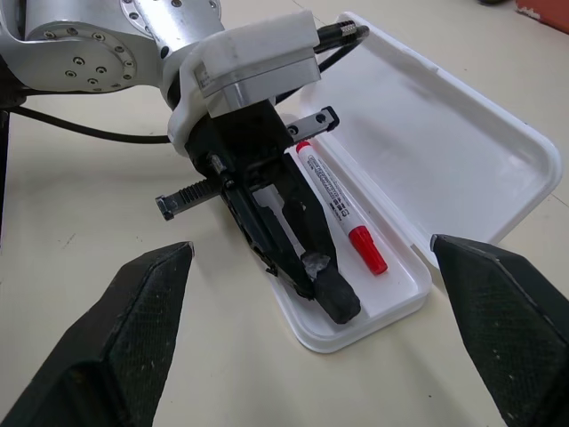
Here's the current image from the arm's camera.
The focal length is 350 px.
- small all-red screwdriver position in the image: not in view
- camera range to the surface at x=56, y=254: 9.0 in
- pixel of the pencil case: x=404, y=285
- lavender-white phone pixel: not in this picture
